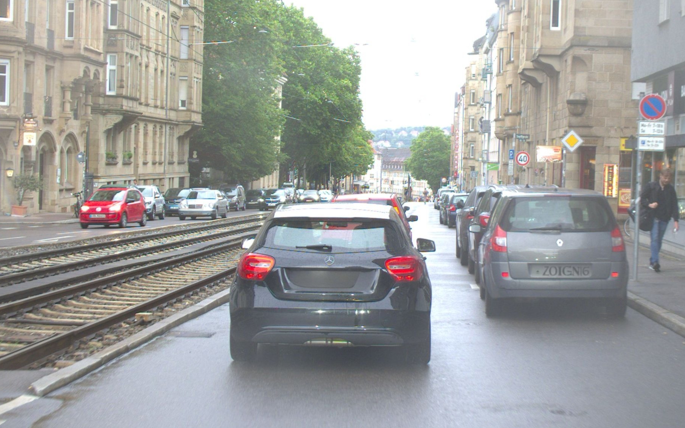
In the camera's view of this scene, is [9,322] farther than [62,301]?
No

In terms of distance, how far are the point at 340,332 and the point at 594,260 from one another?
5.67m

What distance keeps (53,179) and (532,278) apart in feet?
137

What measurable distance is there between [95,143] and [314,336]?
56312 mm

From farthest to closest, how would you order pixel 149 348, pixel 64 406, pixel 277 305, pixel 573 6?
pixel 573 6
pixel 149 348
pixel 277 305
pixel 64 406

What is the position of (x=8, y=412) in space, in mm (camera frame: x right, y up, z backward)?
(-2275, -1340, -8801)

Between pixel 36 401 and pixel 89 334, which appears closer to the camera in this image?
pixel 36 401

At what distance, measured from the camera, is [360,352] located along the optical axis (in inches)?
422

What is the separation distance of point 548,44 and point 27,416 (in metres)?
52.6

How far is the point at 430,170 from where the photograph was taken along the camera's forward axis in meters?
10.7

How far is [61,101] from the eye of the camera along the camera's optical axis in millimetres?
59372

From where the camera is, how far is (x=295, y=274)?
10666 mm

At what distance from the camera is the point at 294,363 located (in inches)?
435

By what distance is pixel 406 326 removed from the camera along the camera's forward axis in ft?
34.7

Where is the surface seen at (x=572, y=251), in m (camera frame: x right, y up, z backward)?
(2.71, -0.44, -15.32)

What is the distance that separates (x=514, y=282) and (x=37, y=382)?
7047 mm

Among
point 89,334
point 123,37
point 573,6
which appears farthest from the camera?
point 123,37

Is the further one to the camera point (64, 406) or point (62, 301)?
point (62, 301)

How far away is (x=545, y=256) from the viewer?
606 inches

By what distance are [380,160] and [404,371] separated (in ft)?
5.72

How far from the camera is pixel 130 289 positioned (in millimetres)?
20686

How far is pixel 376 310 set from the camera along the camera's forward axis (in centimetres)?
1059

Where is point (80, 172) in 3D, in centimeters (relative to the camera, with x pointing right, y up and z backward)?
(-1312, 207, -6477)
